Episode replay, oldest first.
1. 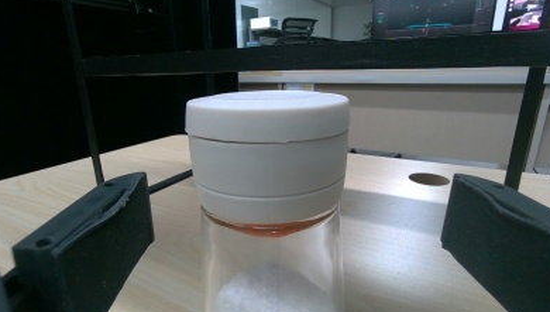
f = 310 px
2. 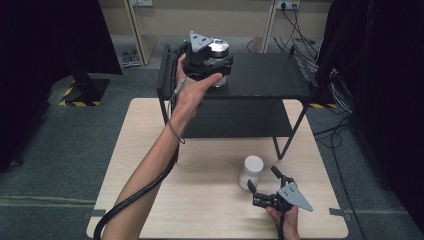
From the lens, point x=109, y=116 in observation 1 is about 1.37m away.
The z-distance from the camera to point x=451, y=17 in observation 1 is 1.64m.
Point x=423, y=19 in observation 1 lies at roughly 1.70m from the camera.
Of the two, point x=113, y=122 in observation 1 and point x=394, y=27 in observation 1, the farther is point x=394, y=27 in observation 1.
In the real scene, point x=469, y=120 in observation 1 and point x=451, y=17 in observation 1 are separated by 0.60m, point to point.
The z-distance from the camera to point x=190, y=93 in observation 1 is 1.54m.
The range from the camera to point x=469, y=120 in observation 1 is 1.46m.
